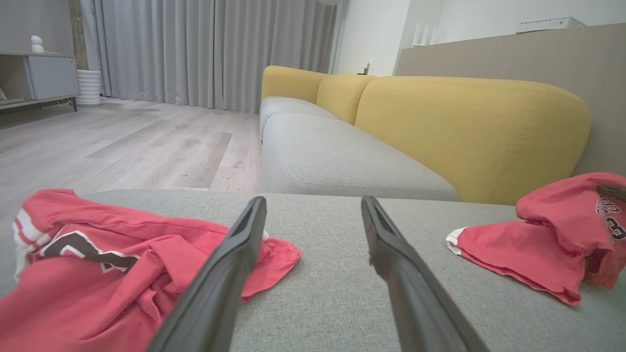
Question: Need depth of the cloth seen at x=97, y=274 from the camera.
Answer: 178 mm

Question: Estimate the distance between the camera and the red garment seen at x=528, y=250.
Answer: 317 mm

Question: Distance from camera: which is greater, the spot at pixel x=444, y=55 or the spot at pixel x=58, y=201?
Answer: the spot at pixel x=444, y=55

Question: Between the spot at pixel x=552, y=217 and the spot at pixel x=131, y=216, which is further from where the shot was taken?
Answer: the spot at pixel x=552, y=217

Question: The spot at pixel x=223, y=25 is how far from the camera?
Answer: 2999 mm

